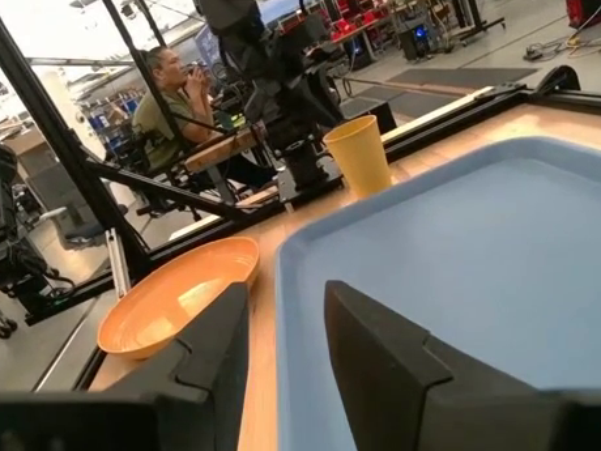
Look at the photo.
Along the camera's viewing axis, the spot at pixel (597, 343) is 0.29 meters out.
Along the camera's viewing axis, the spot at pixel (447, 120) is 0.77 meters out.
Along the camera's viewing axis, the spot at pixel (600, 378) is 0.27 meters out.
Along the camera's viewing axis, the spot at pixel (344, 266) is 0.51 meters out.
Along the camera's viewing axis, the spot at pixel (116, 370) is 0.51 meters out.
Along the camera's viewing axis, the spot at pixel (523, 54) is 4.02 meters out.
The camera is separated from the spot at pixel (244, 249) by 0.65 meters.
